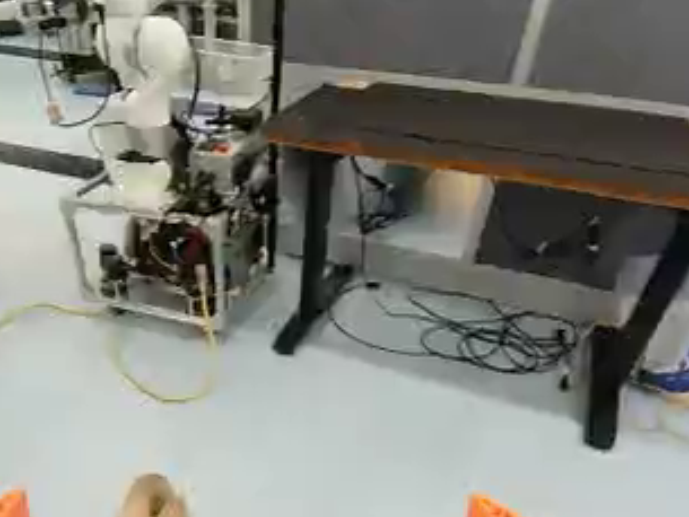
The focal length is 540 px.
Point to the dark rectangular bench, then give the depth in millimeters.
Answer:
(525, 143), 1399 millimeters

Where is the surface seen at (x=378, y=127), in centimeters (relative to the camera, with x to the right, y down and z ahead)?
(7.0, -29.5, 142.3)

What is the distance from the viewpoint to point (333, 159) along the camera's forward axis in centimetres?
157.6

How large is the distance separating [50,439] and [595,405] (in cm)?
142.0

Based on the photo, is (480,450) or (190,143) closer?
(480,450)

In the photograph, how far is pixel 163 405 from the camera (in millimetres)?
1355

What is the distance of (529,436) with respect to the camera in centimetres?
143.2

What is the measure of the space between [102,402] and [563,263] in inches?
58.03

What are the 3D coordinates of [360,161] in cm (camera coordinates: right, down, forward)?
(3.9, -28.4, 182.1)

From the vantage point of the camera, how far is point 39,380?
138.1 centimetres

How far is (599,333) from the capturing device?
1860 millimetres

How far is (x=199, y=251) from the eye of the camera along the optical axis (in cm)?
156.6

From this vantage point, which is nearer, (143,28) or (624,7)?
(143,28)

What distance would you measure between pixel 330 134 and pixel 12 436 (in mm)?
1069

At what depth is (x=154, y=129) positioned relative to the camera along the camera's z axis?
151.9 cm

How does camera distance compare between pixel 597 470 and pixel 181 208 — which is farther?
pixel 181 208

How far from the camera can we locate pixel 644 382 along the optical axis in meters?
1.659

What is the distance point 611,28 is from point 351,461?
131.9 cm
